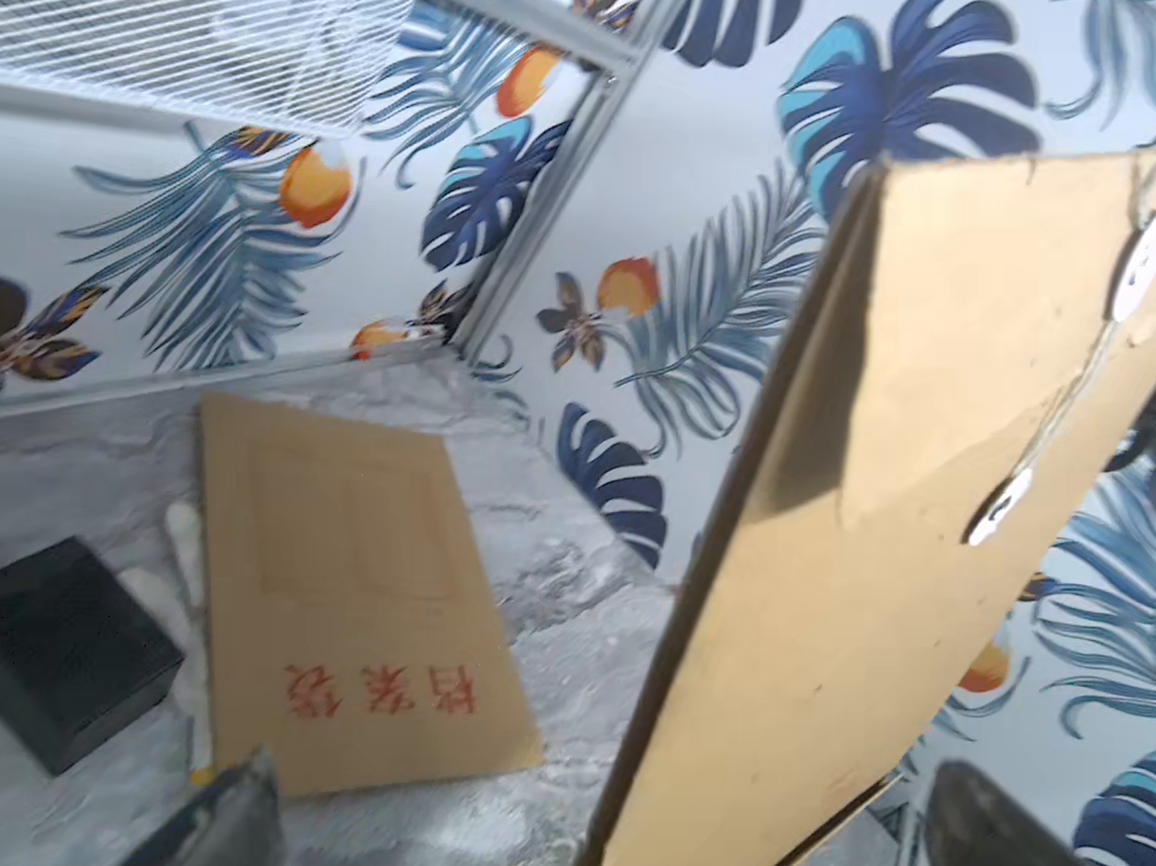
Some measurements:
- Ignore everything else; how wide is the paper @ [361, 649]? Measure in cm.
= 22.3
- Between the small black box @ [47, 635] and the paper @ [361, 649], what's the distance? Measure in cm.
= 19.4
